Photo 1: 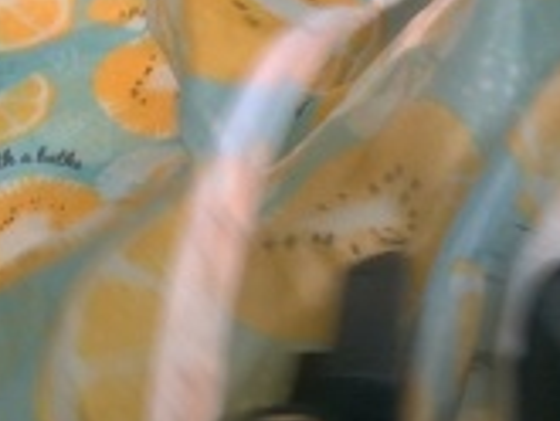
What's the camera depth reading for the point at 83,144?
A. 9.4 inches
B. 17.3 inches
A
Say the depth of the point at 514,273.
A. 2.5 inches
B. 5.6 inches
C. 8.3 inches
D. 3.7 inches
D
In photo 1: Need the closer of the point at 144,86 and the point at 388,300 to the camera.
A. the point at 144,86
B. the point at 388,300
B
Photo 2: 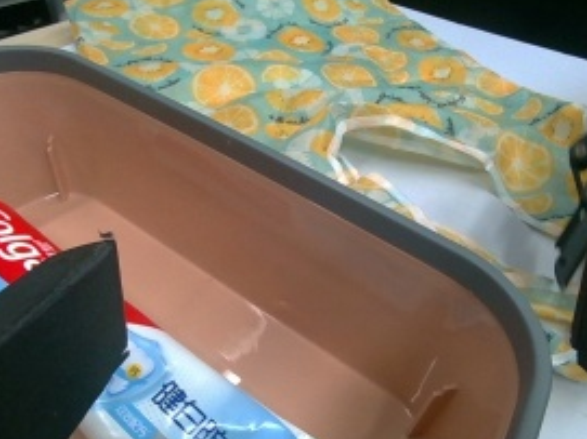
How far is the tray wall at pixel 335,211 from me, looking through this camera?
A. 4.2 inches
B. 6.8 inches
B
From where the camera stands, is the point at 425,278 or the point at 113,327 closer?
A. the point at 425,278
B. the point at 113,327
B
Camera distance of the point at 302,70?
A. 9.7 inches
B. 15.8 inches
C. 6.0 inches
B
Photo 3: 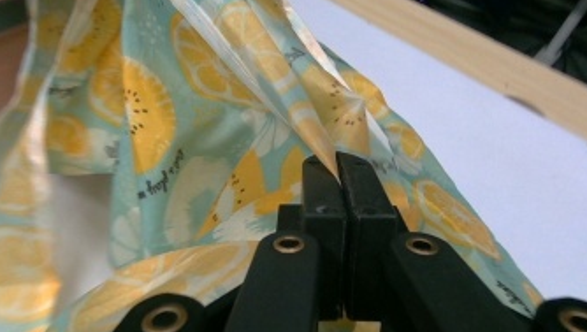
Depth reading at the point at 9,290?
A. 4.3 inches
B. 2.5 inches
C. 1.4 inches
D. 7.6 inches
D
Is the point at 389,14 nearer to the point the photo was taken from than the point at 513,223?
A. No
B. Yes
A
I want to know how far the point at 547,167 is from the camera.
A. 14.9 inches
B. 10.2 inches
B
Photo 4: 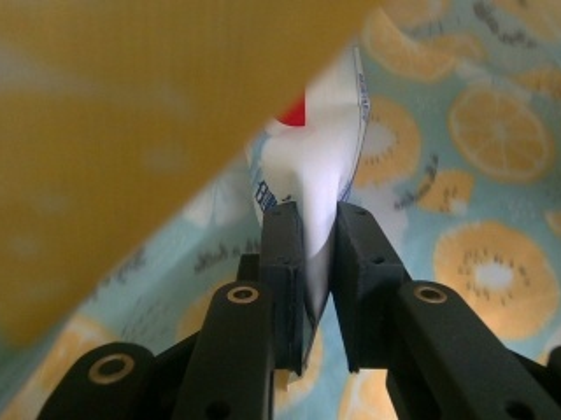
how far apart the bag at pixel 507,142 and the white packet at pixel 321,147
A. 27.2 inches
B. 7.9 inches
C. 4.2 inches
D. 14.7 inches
C
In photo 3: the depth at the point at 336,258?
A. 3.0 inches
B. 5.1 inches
A
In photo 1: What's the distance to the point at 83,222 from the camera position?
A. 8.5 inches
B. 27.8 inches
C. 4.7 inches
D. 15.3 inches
A
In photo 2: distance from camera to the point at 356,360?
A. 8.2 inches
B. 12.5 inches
A
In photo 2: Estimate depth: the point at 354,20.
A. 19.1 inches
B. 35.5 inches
A
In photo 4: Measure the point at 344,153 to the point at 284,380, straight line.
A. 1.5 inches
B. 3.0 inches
B
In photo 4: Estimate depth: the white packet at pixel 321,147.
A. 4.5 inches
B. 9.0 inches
A
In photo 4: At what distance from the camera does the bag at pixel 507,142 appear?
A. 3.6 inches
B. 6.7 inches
B
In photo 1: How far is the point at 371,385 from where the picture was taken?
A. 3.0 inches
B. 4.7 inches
A
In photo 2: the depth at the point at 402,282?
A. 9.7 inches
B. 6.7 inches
B
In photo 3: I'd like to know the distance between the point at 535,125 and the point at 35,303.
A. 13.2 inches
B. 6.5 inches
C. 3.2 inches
A
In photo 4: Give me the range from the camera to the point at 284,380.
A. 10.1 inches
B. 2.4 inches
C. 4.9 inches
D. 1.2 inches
C
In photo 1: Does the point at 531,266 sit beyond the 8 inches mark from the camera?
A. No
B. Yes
A
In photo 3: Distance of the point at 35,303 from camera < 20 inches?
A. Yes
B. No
A
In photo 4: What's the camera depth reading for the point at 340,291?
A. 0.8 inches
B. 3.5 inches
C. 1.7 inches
B
